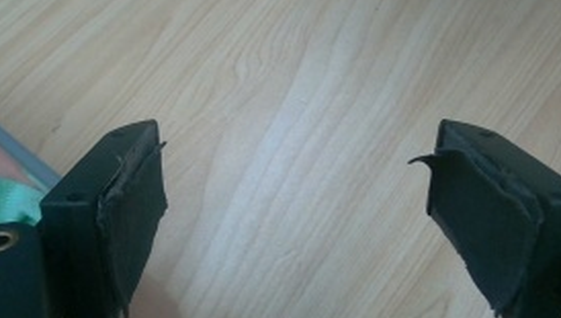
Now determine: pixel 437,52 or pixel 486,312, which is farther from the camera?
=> pixel 437,52
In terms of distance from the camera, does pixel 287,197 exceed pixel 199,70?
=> No
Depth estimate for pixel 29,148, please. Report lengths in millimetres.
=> 262
